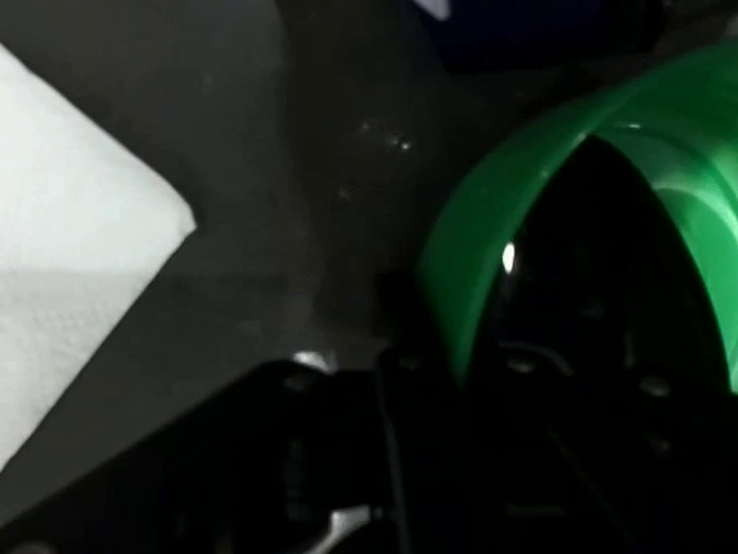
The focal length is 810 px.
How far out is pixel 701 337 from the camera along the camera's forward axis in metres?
0.177

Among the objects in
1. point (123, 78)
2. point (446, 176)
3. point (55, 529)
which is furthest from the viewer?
point (446, 176)

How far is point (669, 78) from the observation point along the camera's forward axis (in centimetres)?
16.6

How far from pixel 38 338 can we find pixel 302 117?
7.5 centimetres

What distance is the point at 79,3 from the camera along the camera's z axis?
0.522 feet

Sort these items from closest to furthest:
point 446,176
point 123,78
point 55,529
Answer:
point 55,529 < point 123,78 < point 446,176

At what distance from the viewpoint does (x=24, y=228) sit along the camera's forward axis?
16.3cm

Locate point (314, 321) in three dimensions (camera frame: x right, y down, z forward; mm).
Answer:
(-13, 10, 187)

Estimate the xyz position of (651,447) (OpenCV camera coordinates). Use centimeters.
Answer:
(3.5, 2.1, 10.6)

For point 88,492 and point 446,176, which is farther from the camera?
point 446,176

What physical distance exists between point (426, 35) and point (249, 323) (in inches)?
2.97

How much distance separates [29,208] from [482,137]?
101 millimetres

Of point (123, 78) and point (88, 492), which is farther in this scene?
point (123, 78)

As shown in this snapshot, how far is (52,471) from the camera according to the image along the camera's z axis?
0.178 meters

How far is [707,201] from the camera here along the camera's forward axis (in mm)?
196

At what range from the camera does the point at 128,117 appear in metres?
0.166

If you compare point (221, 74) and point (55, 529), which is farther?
point (221, 74)

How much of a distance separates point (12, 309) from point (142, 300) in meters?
0.027

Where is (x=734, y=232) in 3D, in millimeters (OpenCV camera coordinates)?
(84, -11, 198)

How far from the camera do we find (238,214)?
177 mm

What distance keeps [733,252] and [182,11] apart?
0.450 feet

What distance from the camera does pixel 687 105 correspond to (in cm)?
18.2

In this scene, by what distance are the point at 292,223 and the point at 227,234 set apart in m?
0.015
